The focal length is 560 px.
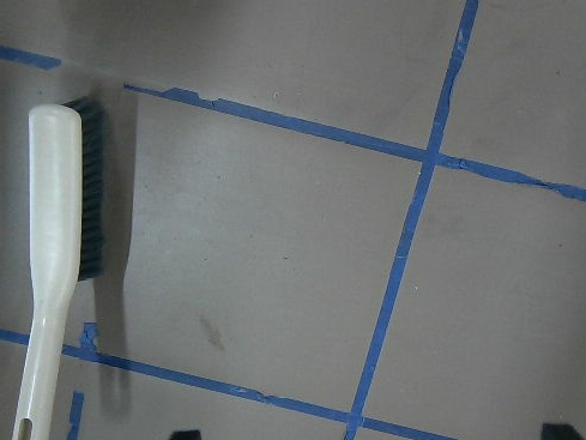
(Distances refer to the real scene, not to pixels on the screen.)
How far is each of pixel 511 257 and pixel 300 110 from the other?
0.212 metres

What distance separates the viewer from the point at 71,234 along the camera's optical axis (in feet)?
1.403

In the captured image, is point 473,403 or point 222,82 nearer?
point 222,82

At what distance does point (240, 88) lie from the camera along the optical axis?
448 millimetres

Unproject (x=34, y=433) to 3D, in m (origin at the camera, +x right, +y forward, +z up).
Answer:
(-0.196, 0.427, -0.162)

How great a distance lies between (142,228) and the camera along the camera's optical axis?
1.566 feet

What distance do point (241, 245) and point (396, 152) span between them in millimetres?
149

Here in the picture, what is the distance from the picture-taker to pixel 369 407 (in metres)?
0.491

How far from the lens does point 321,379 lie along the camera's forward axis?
1.607 ft

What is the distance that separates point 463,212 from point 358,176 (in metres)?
0.091

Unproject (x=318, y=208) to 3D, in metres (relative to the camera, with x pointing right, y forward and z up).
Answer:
(0.021, 0.461, 0.010)

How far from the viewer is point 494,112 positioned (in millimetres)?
435

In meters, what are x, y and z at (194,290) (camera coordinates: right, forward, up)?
(-0.084, 0.484, -0.061)

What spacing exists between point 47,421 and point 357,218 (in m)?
0.290

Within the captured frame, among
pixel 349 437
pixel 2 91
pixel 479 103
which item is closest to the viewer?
pixel 479 103

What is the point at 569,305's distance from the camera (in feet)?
1.504

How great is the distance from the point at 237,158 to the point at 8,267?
0.223m

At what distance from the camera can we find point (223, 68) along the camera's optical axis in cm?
44.7

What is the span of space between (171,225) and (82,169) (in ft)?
0.277

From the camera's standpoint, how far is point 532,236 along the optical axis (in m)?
0.450

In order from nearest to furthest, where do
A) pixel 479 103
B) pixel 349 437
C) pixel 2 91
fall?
pixel 479 103, pixel 2 91, pixel 349 437

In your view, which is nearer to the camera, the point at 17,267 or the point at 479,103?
the point at 479,103

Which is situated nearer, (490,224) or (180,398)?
(490,224)
